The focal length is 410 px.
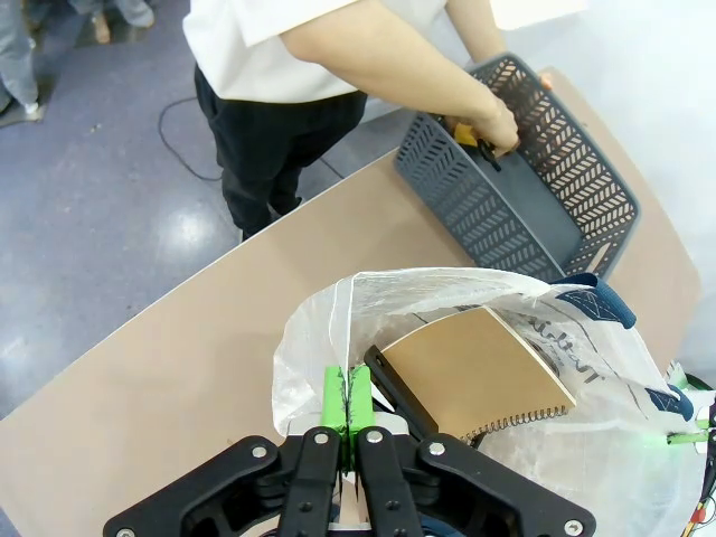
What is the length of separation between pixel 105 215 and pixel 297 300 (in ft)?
3.820

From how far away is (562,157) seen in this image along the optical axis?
53.3 centimetres

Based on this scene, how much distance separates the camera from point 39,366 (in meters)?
1.036

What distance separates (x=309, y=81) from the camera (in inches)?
19.69

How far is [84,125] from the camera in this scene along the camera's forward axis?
1.281 meters

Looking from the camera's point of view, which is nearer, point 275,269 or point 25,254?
point 275,269

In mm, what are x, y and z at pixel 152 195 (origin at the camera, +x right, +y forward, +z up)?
(-725, 1294, 277)

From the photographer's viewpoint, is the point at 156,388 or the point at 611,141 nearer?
the point at 156,388

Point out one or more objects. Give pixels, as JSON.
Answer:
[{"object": "tan-covered spiral notebook", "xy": [476, 375]}]

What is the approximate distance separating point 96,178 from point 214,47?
3.659 ft

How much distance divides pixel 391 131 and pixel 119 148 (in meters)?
1.094

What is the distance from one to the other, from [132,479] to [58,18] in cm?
226.0

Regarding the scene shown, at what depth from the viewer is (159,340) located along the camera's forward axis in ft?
1.272

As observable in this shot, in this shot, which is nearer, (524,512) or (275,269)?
(524,512)

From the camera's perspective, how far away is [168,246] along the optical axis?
1266 mm

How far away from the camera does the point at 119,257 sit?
3.968 ft

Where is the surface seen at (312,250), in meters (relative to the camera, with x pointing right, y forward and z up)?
(-0.051, 0.457, 0.027)

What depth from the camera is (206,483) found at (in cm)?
7.9
